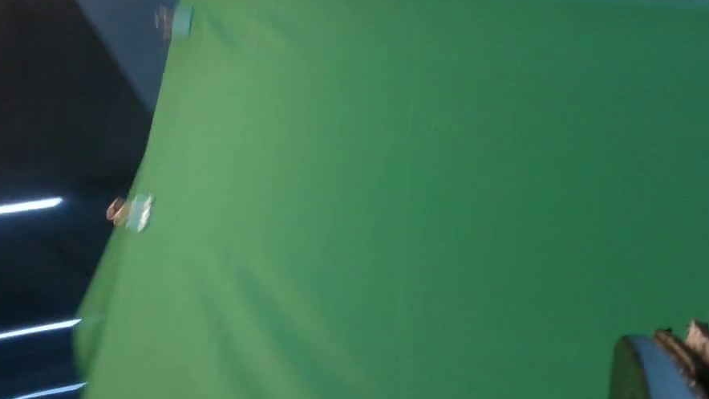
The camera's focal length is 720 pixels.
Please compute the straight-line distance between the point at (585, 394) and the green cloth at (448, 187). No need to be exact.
~16 centimeters
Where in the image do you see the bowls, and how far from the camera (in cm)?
Not found
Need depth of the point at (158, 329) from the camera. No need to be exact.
~52 centimeters
